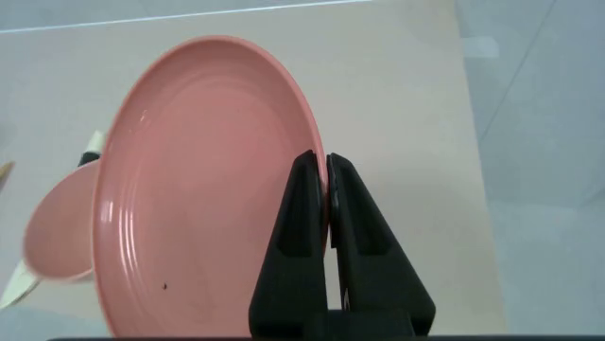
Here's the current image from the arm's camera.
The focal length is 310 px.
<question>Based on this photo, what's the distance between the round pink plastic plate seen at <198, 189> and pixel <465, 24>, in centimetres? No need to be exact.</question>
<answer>64 centimetres</answer>
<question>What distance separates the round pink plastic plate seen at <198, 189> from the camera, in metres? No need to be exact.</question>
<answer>0.18 metres</answer>
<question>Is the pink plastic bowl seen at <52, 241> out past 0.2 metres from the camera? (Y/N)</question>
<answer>Y</answer>
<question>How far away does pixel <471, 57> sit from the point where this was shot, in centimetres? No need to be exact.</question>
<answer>65 centimetres</answer>
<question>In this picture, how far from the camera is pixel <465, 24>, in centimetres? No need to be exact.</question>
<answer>59 centimetres</answer>
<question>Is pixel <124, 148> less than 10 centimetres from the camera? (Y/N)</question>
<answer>N</answer>
